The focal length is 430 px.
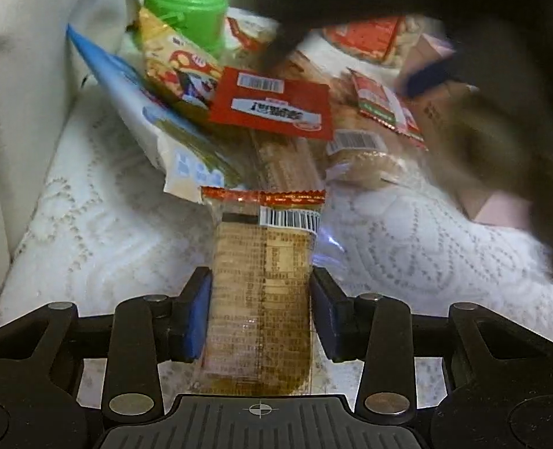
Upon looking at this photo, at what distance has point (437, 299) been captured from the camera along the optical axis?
0.243m

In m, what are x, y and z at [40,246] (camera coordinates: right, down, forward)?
(-0.117, 0.013, 0.195)

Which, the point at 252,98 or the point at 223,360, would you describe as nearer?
the point at 223,360

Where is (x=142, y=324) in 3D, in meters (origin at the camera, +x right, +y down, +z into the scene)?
(-0.028, 0.022, 0.089)

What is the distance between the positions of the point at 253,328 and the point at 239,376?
1.5 centimetres

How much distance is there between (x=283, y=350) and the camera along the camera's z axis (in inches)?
5.03

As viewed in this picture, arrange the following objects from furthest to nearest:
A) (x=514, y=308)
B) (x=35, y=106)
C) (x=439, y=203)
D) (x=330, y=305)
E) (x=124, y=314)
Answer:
(x=439, y=203), (x=514, y=308), (x=35, y=106), (x=330, y=305), (x=124, y=314)

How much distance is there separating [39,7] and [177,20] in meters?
0.193

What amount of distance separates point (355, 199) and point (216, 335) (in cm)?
18.2

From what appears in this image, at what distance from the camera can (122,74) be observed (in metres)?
0.239

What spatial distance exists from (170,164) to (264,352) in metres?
0.112

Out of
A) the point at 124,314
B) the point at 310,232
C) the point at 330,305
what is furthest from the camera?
the point at 310,232

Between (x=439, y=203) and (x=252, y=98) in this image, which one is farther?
(x=439, y=203)

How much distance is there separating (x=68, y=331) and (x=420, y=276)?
21.4cm

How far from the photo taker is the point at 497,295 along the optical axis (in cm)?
25.7

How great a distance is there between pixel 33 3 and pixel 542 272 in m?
0.373

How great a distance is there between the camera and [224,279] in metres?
0.137

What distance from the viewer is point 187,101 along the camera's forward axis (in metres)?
0.256

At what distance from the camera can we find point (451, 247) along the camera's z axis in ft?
0.917

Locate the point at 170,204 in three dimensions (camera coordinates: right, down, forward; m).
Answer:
(-0.060, -0.011, 0.242)

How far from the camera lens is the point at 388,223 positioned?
281mm

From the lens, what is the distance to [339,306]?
4.34 inches
